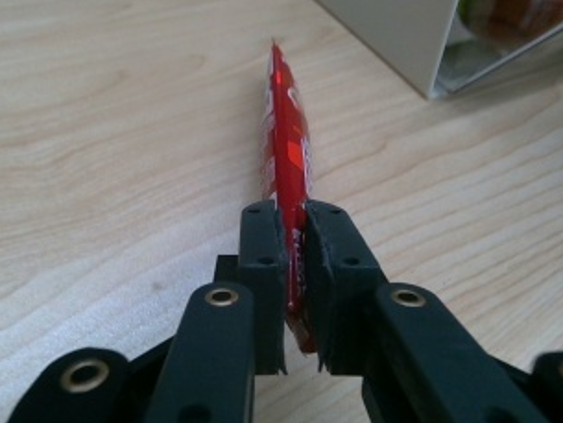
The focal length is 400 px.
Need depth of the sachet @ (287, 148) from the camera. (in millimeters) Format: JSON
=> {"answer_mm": 125}
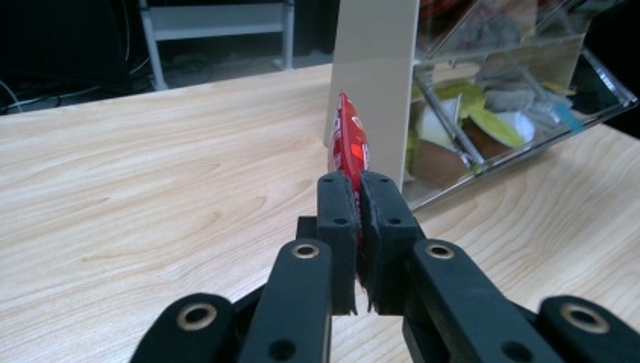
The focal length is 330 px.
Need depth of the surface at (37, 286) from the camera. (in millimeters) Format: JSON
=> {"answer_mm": 213}
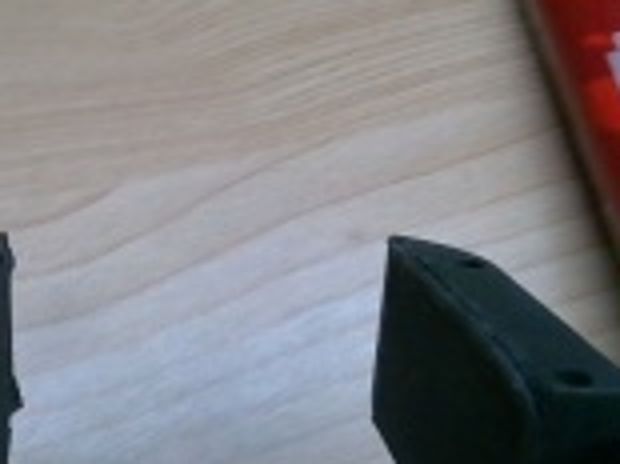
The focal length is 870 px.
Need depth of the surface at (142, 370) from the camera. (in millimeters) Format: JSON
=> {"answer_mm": 128}
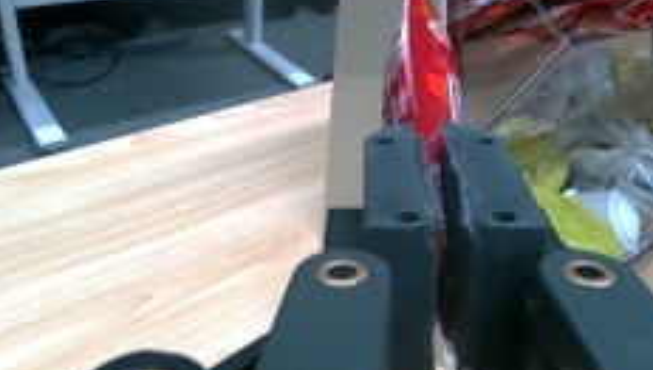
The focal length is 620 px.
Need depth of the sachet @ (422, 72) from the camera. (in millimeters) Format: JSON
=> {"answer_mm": 138}
